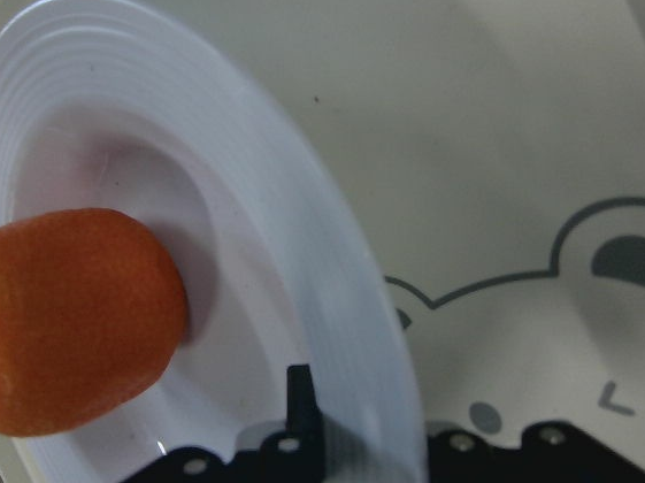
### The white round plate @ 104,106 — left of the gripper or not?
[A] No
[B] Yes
B

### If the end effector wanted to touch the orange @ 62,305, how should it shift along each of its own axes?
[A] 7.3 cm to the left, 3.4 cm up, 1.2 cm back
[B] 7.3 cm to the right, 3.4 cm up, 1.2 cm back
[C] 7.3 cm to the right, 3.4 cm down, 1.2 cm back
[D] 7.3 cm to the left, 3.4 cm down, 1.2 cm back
A

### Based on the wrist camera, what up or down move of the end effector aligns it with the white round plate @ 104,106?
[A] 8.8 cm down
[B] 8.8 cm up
B

